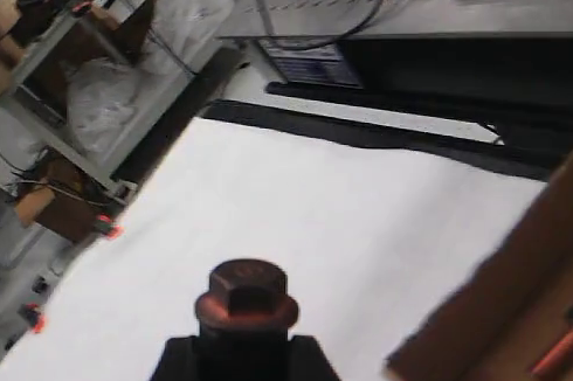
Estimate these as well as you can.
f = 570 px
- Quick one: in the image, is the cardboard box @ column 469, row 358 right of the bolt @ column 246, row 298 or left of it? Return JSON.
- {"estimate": "right"}
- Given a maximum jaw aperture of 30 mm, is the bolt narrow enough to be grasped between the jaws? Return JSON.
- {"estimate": true}
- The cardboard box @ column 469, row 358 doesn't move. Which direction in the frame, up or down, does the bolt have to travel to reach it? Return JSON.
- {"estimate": "down"}
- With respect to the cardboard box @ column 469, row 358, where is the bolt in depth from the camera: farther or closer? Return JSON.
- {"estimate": "closer"}
